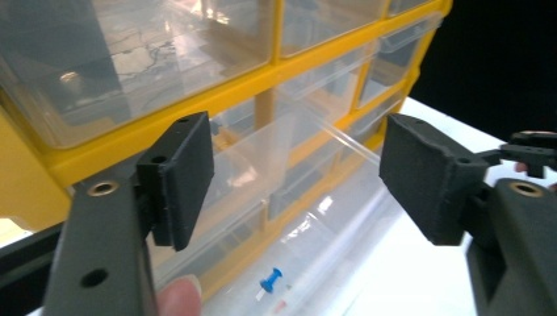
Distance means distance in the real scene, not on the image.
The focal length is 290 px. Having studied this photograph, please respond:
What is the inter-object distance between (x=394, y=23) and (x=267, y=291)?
275 millimetres

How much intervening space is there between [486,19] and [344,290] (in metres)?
0.80

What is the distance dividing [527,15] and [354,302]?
793 mm

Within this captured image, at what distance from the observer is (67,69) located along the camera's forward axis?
0.10 meters

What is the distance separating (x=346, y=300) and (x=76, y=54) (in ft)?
0.96

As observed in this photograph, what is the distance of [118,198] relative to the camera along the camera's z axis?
0.07 m

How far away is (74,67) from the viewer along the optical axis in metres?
0.10

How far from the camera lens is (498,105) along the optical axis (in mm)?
778

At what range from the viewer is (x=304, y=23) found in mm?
168

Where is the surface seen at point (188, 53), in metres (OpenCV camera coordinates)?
(-0.040, -0.046, 0.126)

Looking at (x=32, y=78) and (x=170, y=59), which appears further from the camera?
(x=170, y=59)

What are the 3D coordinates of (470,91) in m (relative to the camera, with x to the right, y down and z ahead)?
(0.553, -0.191, 0.813)

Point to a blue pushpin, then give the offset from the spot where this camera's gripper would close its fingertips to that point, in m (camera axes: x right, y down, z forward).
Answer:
[271,279], offset (-0.012, 0.128, 0.181)

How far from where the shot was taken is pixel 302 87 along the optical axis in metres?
0.20

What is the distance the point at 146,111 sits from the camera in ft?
0.41

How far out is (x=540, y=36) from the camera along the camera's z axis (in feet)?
2.17

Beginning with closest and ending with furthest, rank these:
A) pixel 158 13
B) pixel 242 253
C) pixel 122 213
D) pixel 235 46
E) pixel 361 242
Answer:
pixel 122 213 → pixel 158 13 → pixel 235 46 → pixel 242 253 → pixel 361 242

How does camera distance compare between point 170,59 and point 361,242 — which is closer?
point 170,59
